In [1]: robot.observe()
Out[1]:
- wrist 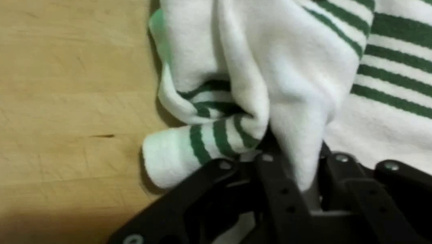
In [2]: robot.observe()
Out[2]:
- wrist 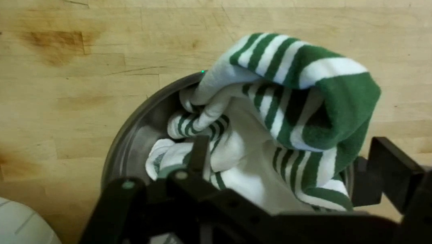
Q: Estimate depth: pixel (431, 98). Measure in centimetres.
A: 37.1 cm
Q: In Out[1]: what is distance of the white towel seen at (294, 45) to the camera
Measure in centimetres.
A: 13.7 cm
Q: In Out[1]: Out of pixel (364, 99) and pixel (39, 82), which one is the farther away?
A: pixel (364, 99)
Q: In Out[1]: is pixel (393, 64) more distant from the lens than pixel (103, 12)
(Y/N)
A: Y
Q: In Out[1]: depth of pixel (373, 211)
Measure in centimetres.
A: 8.6 cm
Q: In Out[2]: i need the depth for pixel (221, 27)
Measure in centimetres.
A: 32.7 cm
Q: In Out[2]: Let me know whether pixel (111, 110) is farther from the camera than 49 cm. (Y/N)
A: N
